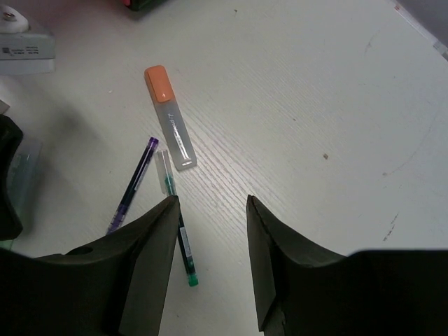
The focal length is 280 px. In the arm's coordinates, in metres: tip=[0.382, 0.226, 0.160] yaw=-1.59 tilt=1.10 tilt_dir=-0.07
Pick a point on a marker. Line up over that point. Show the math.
Marker: pixel (120, 213)
Spot straight below the gripper: (204, 216)
Gap right in the image: about -0.085 m
Gap up in the image: about 0.001 m
Image right, in the arm's axes = (cos(yaw), sin(yaw)) = (cos(-1.59), sin(-1.59)) = (-0.019, -1.000)
Image up, in the arm's axes = (-sin(yaw), cos(yaw)) = (1.000, -0.019)
Move = gap right * image right + gap up * image up = -0.085 * (-0.019, -1.000) + 0.001 * (1.000, -0.019) = (0.003, 0.085) m
Target = tip + move = (0.382, 0.226) + (0.003, 0.085) = (0.385, 0.311) m
Length of the move = sqrt(0.003^2 + 0.085^2) = 0.085 m
Lined up before the move (within 0.02 m)? 0.085 >= 0.02, so no
